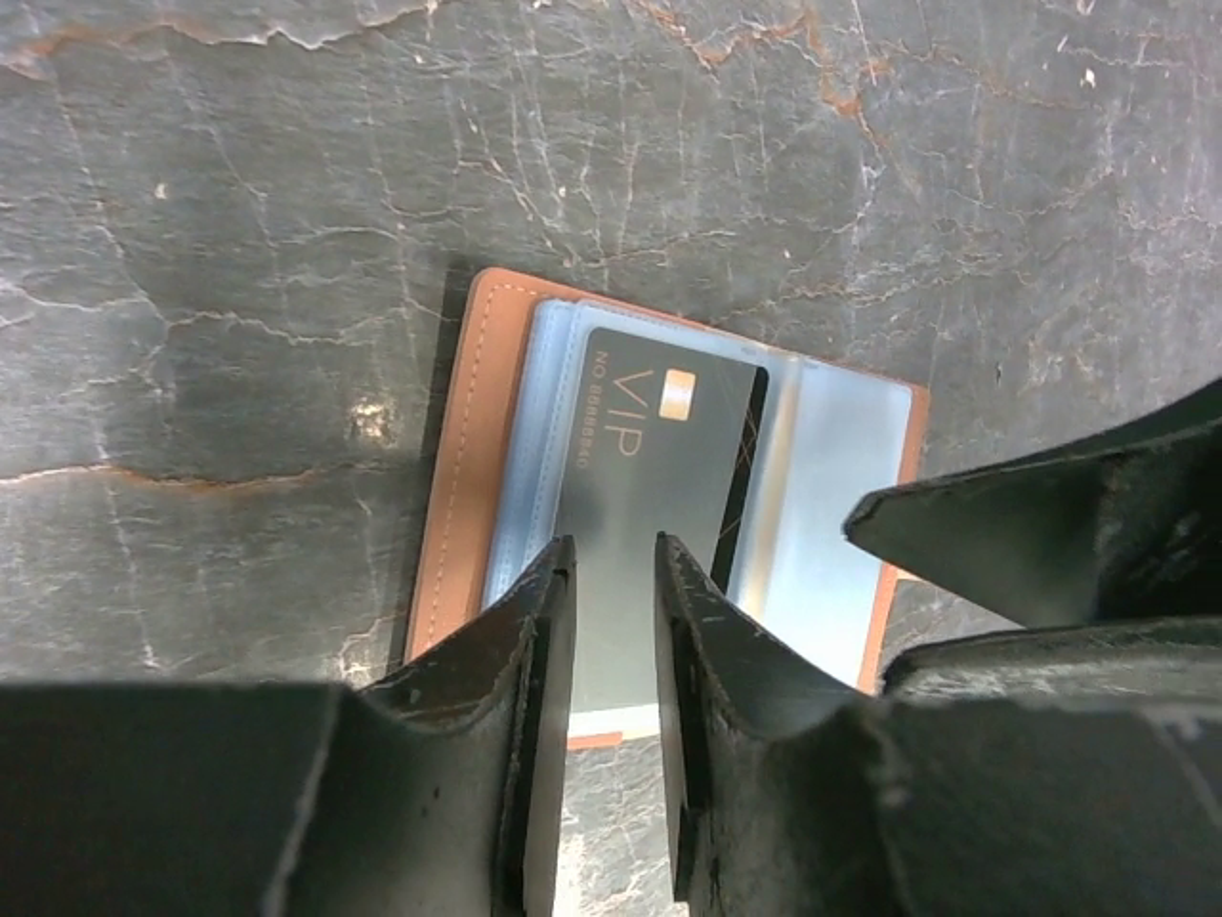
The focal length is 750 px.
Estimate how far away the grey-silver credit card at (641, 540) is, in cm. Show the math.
Physical span ~ 8.6 cm
Edge pixels: (608, 708), (680, 349)
Span in pixels = sqrt((680 - 608)**2 + (708 - 349)**2) = 366 px
Distance from the camera = focal length * physical span / span in pixels = 750 * 8.6 / 366 = 17.6 cm
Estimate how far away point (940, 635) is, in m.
0.272
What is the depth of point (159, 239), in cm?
12.0
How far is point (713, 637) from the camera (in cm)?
9.4
